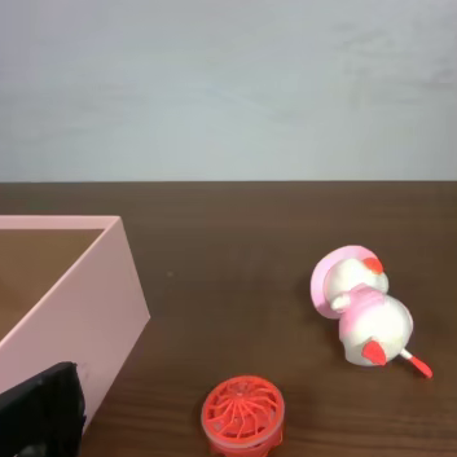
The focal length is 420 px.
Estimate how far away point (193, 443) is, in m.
0.269
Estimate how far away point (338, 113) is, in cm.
57.9
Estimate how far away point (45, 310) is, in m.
0.244
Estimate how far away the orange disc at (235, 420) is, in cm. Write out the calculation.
Real size: about 5.1 cm
Edge pixels: (201, 420), (284, 420)
Size in pixels = 284 - 201 = 83 px
Distance = focal length * real size / size in pixels = 420 * 5.1 / 83 = 25.8 cm
